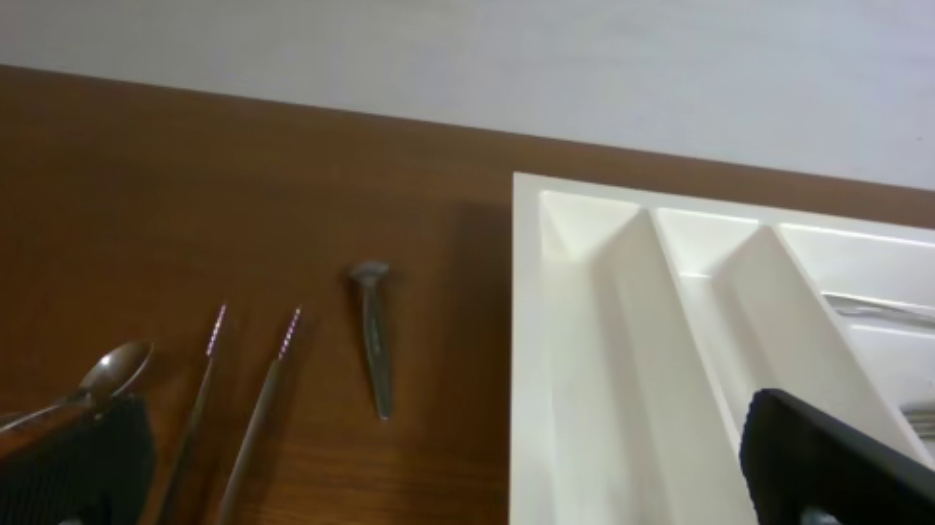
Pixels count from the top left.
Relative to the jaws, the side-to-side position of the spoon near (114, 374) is 16.5 cm to the left.
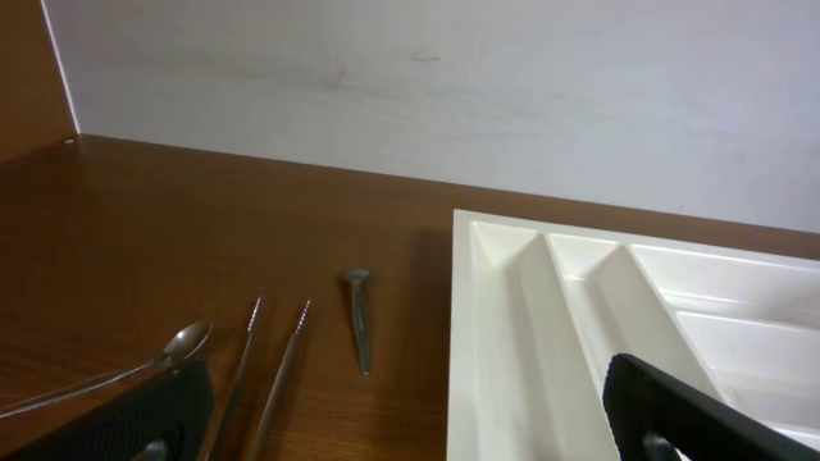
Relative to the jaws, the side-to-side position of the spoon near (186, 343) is 16.5 cm to the left.
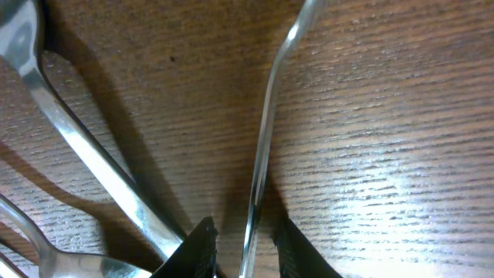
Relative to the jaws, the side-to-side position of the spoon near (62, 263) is 7.8 cm to the left.
